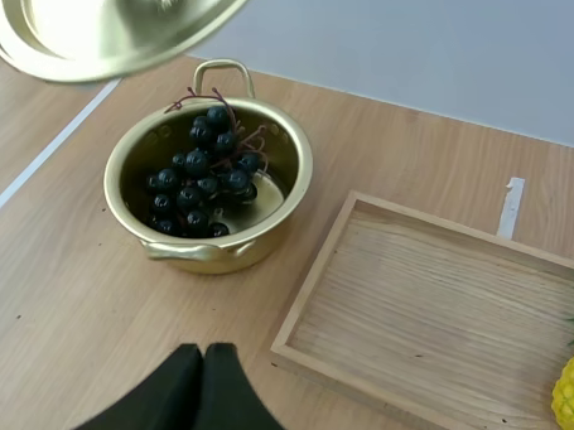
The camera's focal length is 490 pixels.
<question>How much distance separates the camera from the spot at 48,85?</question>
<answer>about 22.8 inches</answer>
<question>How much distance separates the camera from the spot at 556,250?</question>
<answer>about 16.0 inches</answer>
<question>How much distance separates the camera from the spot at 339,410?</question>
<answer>about 13.2 inches</answer>
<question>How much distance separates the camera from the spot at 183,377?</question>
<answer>about 3.7 inches</answer>
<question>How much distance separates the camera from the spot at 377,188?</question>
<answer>about 17.9 inches</answer>
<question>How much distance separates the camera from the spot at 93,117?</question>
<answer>about 21.1 inches</answer>
